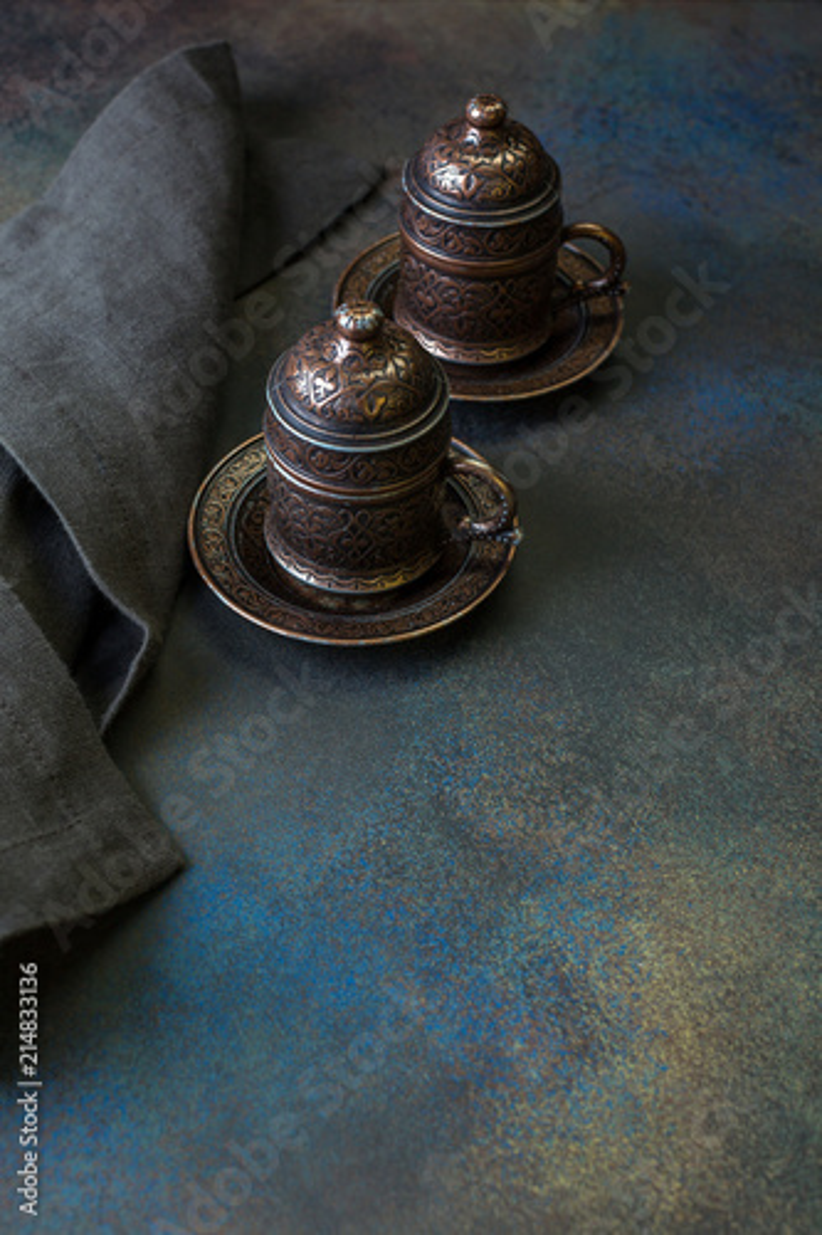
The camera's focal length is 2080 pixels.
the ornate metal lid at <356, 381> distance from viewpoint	69.9 centimetres
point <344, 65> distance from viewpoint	102.8 centimetres
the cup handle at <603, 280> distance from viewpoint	84.9 centimetres
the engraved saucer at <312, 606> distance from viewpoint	73.5 centimetres
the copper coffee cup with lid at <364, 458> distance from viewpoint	70.1 centimetres
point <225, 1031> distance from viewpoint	63.5 centimetres
